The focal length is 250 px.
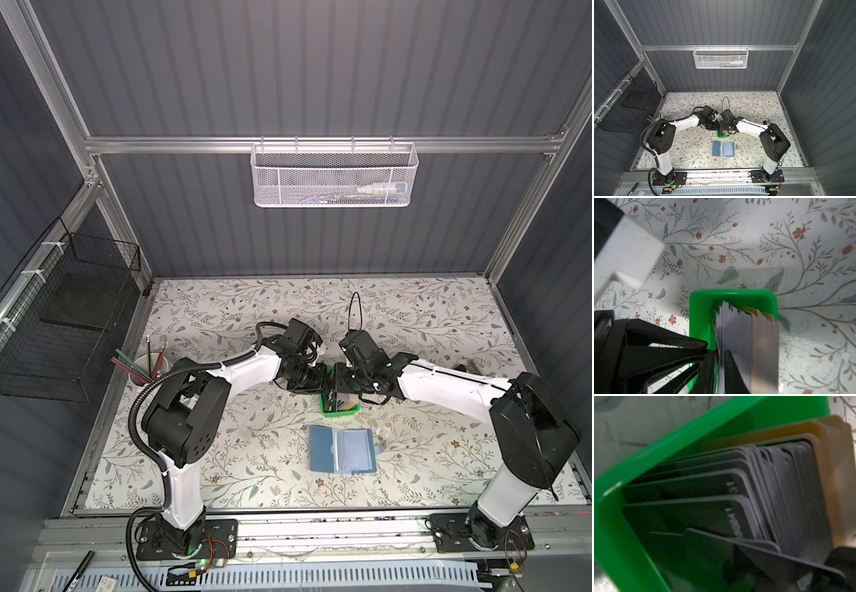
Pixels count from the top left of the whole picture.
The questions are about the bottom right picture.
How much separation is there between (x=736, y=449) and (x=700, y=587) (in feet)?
0.177

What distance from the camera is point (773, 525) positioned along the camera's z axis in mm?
85

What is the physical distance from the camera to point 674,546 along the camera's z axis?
9.9 centimetres

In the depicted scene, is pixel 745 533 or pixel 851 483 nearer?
pixel 745 533

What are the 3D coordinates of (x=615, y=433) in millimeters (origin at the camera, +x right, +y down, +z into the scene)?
(-42, -22, 96)

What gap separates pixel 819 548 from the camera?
0.339ft

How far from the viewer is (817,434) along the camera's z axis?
8.9 cm

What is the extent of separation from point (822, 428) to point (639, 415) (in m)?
0.071

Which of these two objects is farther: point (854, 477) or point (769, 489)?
point (854, 477)

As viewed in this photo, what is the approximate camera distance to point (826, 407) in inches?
3.89

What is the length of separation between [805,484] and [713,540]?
3.8 centimetres

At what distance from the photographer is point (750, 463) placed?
0.245 feet

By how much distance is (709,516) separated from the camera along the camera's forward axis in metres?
0.084

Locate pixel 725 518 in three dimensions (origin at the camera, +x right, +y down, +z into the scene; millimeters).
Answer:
(0, 7, 81)

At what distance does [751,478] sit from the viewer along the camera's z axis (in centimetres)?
7.6

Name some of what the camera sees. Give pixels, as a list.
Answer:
- dark credit card (760, 558)

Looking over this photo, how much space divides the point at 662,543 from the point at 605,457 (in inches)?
1.51
